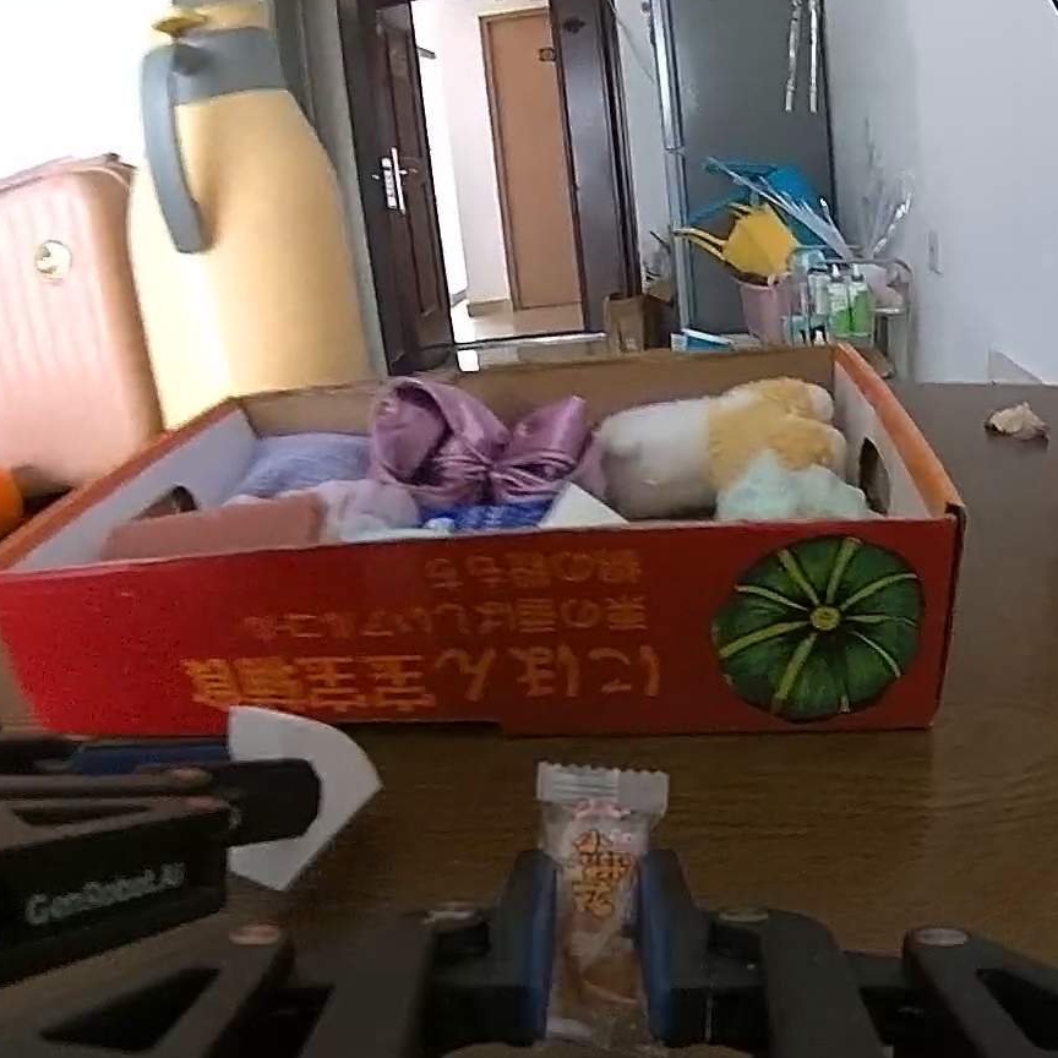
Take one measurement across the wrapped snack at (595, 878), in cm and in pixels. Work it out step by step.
True size ≈ 4.3 cm
Edge pixels: (585, 1041), (603, 769)
Apparent size = √((603 - 585)² + (1041 - 769)²) = 273 px
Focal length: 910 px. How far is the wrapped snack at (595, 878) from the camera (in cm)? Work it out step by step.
Distance from the camera = focal length · true size / apparent size = 910 · 4.3 / 273 = 14.3 cm
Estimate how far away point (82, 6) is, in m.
1.977
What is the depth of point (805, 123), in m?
2.550
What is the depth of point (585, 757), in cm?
26.6
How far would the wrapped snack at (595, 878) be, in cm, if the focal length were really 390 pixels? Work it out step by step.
Distance from the camera = focal length · true size / apparent size = 390 · 4.3 / 273 = 6.1 cm
